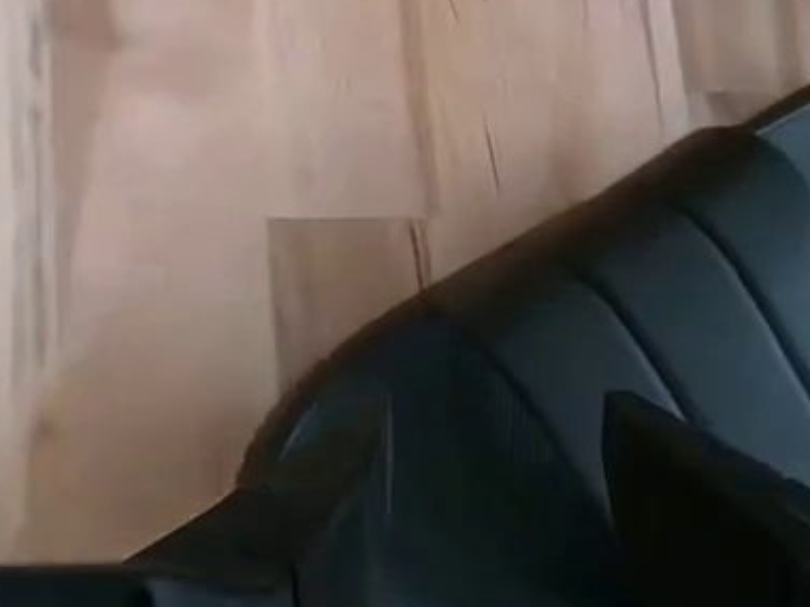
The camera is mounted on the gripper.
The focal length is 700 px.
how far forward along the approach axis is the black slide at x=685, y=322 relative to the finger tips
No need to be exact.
0.02 meters more.
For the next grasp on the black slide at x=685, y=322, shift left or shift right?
Looks like right.
